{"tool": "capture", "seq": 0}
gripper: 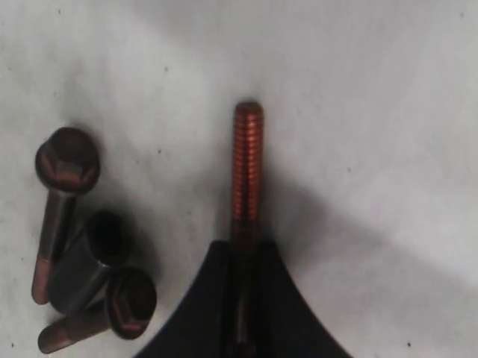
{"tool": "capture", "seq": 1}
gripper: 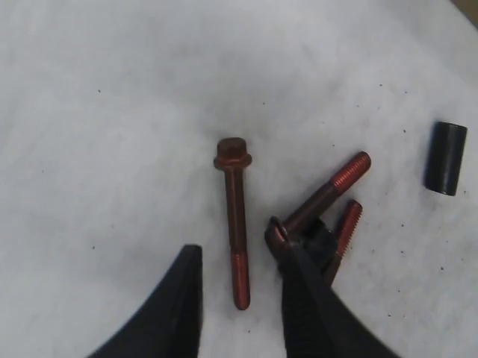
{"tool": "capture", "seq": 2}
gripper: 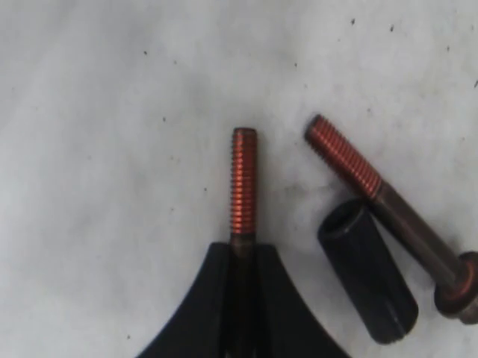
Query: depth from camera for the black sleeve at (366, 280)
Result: 106mm
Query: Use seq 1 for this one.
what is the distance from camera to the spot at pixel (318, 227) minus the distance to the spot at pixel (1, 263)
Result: 38mm
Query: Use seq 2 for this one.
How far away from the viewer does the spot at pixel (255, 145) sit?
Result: 109mm
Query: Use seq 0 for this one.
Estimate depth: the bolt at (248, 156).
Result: 105mm
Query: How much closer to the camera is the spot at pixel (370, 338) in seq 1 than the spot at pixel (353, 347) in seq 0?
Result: 50mm
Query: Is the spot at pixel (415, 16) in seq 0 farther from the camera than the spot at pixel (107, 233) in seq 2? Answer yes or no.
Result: no
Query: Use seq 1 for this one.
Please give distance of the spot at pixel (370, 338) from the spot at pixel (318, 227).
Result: 137mm
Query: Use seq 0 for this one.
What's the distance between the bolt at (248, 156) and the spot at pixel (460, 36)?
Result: 59mm
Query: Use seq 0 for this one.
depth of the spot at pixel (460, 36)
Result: 87mm
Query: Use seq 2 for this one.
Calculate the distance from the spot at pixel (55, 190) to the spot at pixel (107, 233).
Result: 22mm
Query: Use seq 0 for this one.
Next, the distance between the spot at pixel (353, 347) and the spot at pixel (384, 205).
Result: 54mm
